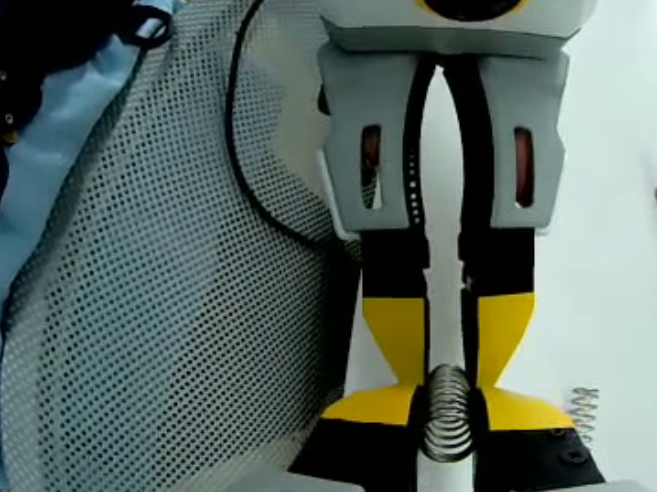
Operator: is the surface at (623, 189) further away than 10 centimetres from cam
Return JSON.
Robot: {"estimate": true}
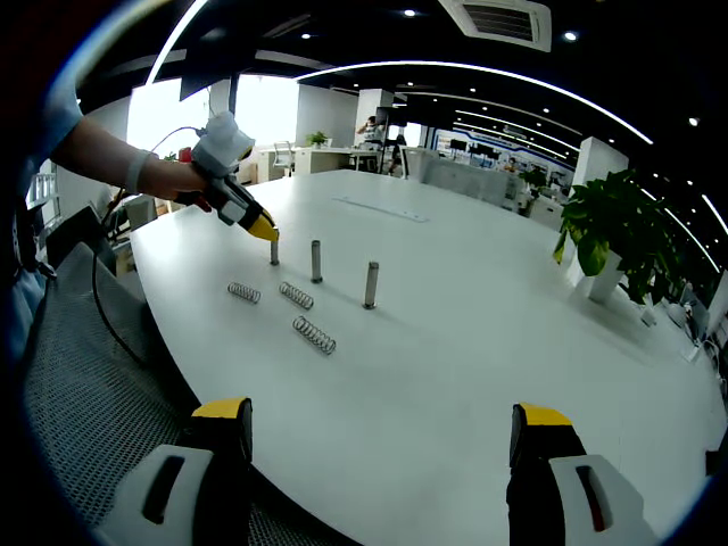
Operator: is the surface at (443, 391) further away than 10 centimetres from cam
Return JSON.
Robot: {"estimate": true}
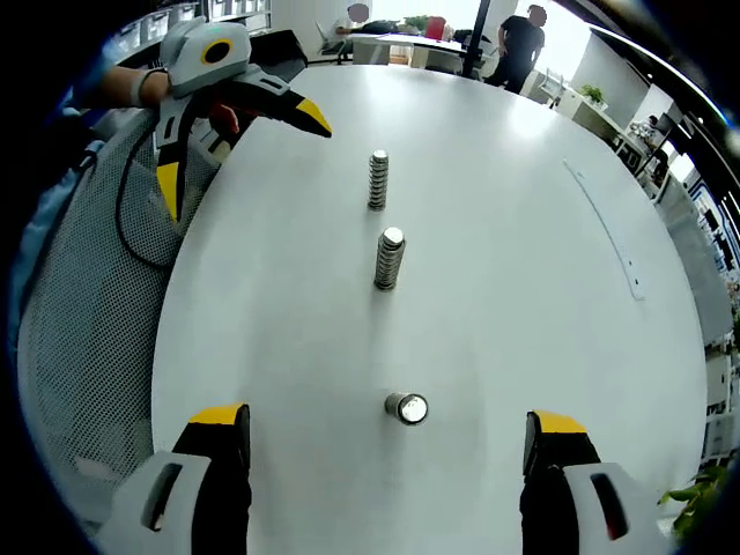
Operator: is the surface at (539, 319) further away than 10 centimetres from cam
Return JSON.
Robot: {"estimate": true}
